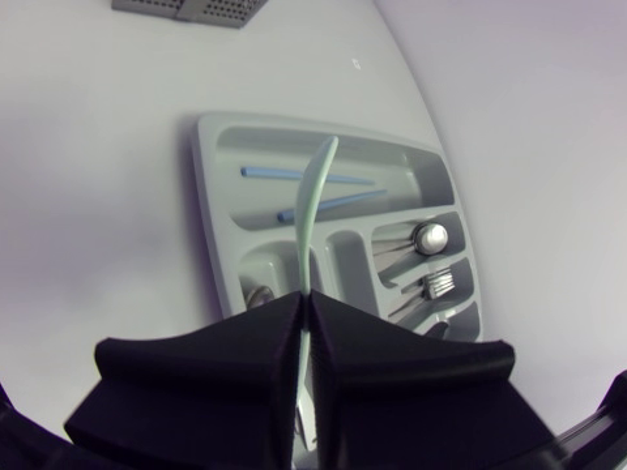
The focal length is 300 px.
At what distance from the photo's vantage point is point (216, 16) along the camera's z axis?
21.2cm

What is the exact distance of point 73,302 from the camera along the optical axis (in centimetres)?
12.4

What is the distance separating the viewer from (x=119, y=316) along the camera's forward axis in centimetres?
14.2

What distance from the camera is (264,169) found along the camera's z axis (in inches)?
9.20

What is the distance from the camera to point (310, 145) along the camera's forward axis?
247 mm

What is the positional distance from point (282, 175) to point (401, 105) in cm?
35.3

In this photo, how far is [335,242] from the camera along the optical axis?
0.240 metres

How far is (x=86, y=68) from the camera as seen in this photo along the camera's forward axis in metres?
0.141

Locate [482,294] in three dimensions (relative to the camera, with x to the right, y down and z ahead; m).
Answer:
(0.392, 0.142, 0.601)

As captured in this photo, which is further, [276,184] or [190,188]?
[276,184]

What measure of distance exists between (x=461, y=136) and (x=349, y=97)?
13.61 inches

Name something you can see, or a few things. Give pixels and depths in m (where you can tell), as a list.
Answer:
- organizer [208, 170]: 0.167 m
- pale green utensil [316, 196]

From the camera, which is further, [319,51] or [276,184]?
[319,51]

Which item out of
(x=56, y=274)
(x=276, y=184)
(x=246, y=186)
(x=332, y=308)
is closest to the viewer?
(x=332, y=308)

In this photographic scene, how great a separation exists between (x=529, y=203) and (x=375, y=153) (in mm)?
420

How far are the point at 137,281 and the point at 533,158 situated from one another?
661 millimetres

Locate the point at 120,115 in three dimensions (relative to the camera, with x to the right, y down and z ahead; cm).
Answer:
(-13.2, -8.0, 16.0)

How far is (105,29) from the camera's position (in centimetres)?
15.0
